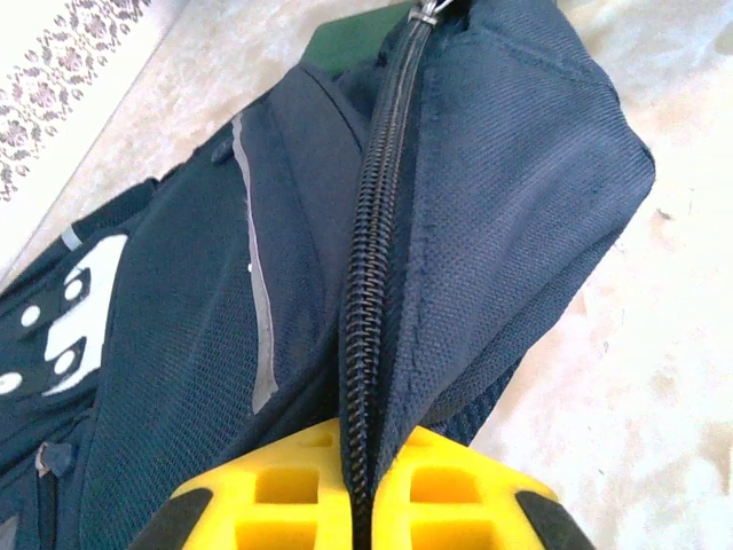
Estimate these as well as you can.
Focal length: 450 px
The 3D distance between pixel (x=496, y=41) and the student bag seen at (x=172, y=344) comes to 14.6 centimeters.
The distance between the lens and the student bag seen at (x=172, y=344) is 16.9 centimeters.
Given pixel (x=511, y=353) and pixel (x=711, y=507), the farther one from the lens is pixel (x=711, y=507).
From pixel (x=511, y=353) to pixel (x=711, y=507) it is 11.7 centimeters.
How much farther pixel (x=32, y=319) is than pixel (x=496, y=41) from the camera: 17.0 centimeters.
